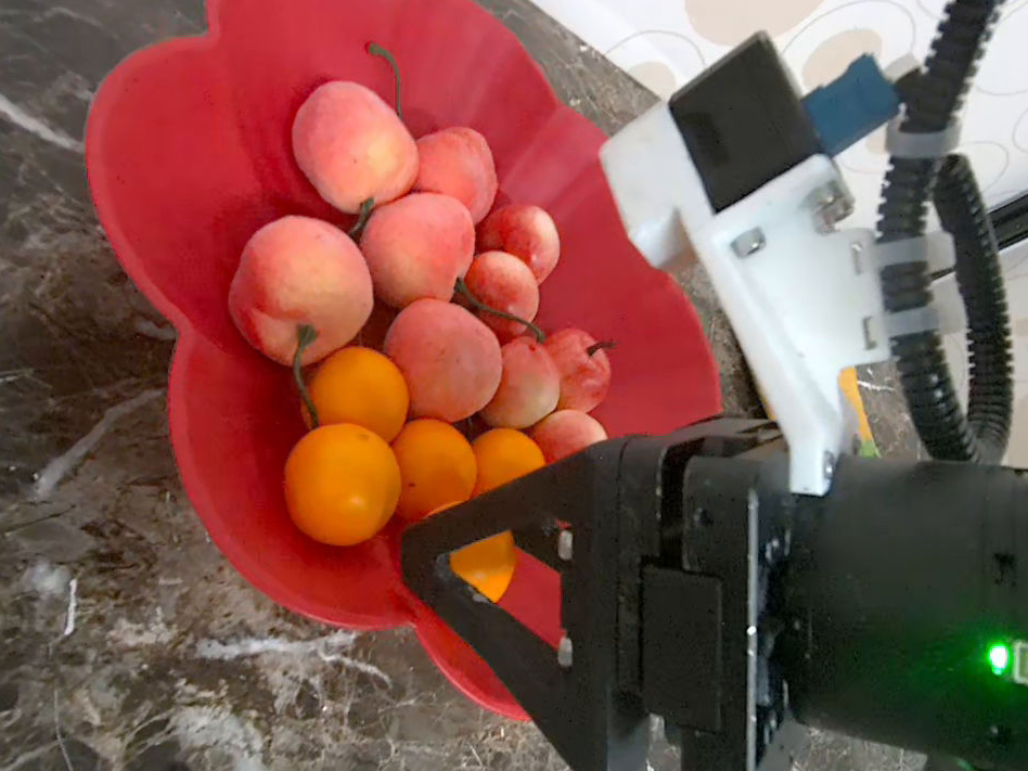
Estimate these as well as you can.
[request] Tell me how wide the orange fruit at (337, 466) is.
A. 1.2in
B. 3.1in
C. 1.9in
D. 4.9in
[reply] A. 1.2in
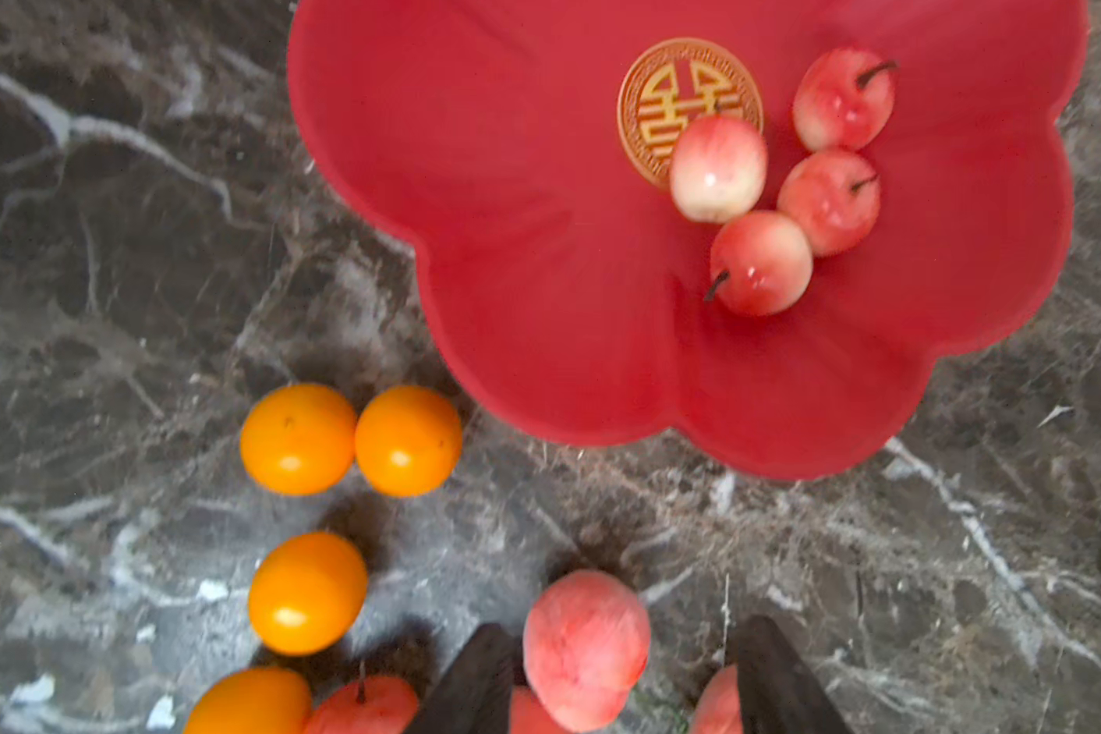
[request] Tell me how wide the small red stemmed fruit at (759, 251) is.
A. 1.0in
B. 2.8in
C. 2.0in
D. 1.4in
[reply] D. 1.4in
